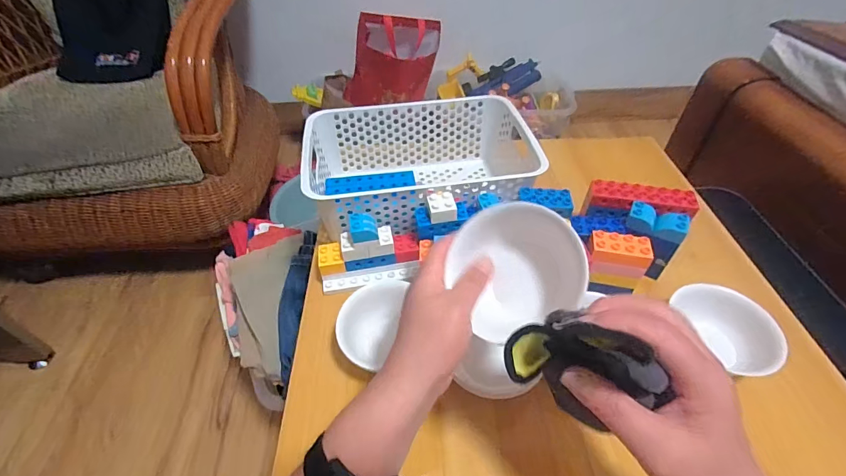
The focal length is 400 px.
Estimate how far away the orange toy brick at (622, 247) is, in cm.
46.3
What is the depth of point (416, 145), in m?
0.528
